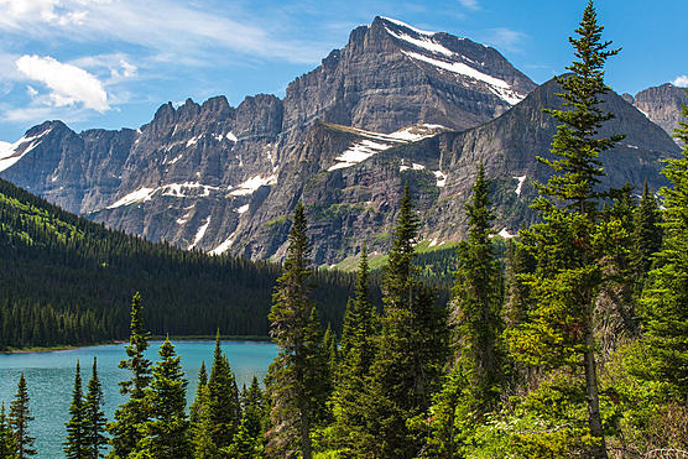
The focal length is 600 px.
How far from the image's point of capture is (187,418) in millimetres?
28709

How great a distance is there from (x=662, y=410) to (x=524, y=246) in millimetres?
6515

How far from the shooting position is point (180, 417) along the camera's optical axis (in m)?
27.4

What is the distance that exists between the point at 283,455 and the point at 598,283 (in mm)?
34823

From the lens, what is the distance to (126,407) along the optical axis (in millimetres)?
26780

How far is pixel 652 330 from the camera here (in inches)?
885

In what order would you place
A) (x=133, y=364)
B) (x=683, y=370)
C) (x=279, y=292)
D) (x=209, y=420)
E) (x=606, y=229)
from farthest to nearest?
(x=209, y=420)
(x=279, y=292)
(x=133, y=364)
(x=683, y=370)
(x=606, y=229)

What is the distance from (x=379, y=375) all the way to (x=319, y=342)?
6.57 meters

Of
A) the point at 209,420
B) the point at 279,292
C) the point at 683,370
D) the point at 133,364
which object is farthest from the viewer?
the point at 209,420

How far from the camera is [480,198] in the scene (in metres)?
35.5

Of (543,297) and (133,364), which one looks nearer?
(543,297)

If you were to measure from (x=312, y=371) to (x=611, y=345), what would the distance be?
1750 centimetres

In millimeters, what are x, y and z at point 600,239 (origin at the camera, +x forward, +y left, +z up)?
(18147, -7310, -311)

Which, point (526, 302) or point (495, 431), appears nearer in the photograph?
point (495, 431)

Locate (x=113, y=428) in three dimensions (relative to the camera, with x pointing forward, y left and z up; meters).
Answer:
(27.16, 10.81, -9.33)

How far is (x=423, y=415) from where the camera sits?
27.7 m

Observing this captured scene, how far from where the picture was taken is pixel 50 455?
55.0 m

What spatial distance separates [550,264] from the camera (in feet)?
63.8

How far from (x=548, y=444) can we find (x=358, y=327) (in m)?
32.5

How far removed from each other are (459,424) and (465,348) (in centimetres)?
1889

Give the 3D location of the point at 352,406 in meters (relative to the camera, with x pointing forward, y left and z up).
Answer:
(32.98, -0.34, -9.70)

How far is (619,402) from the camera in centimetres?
1856

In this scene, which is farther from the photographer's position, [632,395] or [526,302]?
[526,302]
